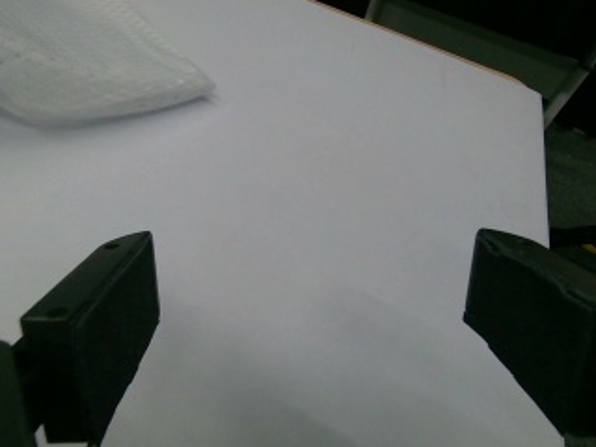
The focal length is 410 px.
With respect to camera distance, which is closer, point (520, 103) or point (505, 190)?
point (505, 190)

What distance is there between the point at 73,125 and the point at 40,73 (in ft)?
0.11

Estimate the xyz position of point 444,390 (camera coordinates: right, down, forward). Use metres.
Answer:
(0.054, 0.062, 0.153)

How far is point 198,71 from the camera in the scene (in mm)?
244

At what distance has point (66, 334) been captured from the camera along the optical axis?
0.06 metres

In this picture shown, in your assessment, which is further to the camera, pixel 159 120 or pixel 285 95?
pixel 285 95

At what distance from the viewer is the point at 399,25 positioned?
5.353 feet

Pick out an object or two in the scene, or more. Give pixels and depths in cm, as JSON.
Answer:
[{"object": "bag", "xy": [60, 71], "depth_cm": 17.9}]

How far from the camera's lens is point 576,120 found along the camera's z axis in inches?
71.59

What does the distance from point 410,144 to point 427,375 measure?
15.9 cm

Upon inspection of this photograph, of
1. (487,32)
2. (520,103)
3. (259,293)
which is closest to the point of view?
(259,293)

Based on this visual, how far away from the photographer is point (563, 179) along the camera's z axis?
155.5 centimetres

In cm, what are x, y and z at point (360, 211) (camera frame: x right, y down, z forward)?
(3.2, -0.6, 21.1)

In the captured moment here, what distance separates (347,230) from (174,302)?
0.296 ft

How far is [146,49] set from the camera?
0.26 metres

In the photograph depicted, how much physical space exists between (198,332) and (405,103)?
0.24 metres

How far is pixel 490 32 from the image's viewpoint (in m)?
1.51

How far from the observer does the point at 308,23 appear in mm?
374
